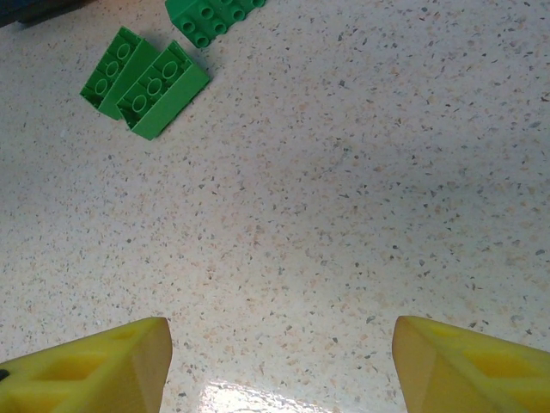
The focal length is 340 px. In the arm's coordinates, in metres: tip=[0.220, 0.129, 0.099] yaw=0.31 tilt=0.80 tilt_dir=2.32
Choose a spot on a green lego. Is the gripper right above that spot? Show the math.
Green lego: at (129, 55)
Spot straight below the gripper: (350, 315)
Offset right in the image ≈ -0.145 m
Offset up in the image ≈ 0.182 m
Image right, in the arm's axes = (cos(yaw), sin(yaw)) = (cos(0.31), sin(0.31)) = (0.952, 0.305)
Image up, in the arm's axes = (-sin(yaw), cos(yaw)) = (-0.305, 0.952)
Move = offset right × image right + offset up × image up = -0.145 × (0.952, 0.305) + 0.182 × (-0.305, 0.952) = (-0.194, 0.129) m
Target = tip + move = (0.220, 0.129) + (-0.194, 0.129) = (0.026, 0.258) m
Length of the move = √((-0.194)² + 0.129²) = 0.233 m
Lined up (within 0.02 m)? 0.233 ≥ 0.02, so no
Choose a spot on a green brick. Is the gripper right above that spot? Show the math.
Green brick: at (173, 81)
Spot straight below the gripper: (350, 315)
Offset right in the image ≈ -0.107 m
Offset up in the image ≈ 0.153 m
Image right, in the arm's axes = (cos(yaw), sin(yaw)) = (cos(0.31), sin(0.31)) = (0.952, 0.305)
Image up, in the arm's axes = (-sin(yaw), cos(yaw)) = (-0.305, 0.952)
Move = offset right × image right + offset up × image up = -0.107 × (0.952, 0.305) + 0.153 × (-0.305, 0.952) = (-0.149, 0.113) m
Target = tip + move = (0.220, 0.129) + (-0.149, 0.113) = (0.071, 0.242) m
Length of the move = √((-0.149)² + 0.113²) = 0.187 m
Lined up (within 0.02 m)? 0.187 ≥ 0.02, so no
